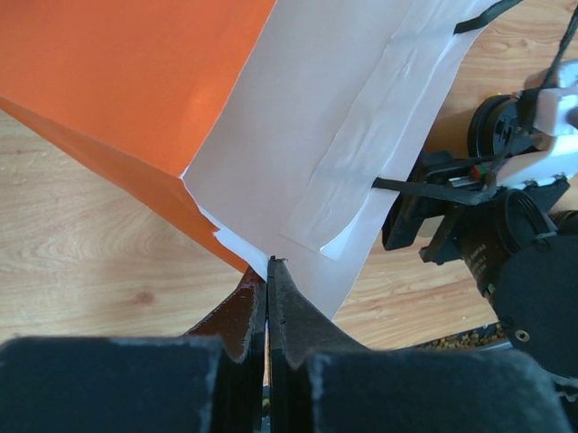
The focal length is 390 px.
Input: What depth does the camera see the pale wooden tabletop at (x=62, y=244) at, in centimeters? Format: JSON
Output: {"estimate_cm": 31.6}
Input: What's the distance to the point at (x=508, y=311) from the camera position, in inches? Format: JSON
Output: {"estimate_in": 6.5}
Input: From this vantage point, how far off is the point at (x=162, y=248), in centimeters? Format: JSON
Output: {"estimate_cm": 35.1}
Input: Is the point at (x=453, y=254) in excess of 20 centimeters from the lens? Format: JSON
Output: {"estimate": true}
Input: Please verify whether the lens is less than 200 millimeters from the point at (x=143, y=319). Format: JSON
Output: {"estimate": false}
